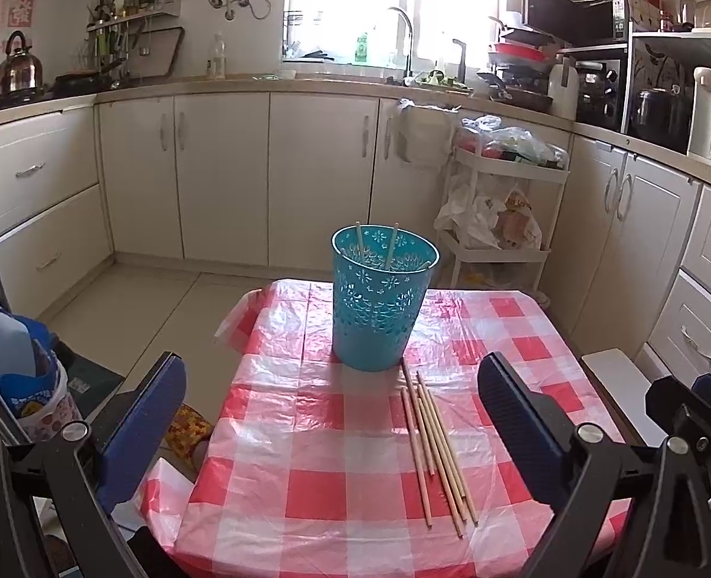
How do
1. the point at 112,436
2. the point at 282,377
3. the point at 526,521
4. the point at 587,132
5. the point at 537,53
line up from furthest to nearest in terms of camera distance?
the point at 537,53 > the point at 587,132 > the point at 282,377 > the point at 526,521 > the point at 112,436

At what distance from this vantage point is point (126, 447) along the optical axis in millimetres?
70

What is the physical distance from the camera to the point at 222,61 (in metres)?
1.35

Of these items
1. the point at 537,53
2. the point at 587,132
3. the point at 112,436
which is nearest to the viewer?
the point at 112,436

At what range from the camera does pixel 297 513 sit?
28.2cm

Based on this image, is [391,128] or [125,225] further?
[125,225]

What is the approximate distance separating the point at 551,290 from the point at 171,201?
1522 millimetres

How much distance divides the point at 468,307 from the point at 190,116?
1110 mm

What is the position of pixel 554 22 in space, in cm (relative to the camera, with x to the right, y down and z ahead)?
(93.7, -115.4, 112.2)

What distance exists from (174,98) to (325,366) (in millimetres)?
1136

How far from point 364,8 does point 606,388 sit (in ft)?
5.92

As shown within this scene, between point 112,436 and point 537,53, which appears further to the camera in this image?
point 537,53

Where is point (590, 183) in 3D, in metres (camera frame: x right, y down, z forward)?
(0.811, -0.332, 1.013)

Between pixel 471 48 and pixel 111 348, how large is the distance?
1967mm

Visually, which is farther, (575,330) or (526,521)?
(575,330)

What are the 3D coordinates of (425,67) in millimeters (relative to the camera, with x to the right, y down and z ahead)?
(358, -1062, 1506)

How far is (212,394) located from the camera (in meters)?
0.92

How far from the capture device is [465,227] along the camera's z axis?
1036 millimetres

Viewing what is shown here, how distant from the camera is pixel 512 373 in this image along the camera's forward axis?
9.8 centimetres

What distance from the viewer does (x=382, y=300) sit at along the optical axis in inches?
15.83

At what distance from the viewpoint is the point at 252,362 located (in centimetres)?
45.2

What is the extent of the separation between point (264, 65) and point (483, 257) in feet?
4.27

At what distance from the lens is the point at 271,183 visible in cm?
122.9
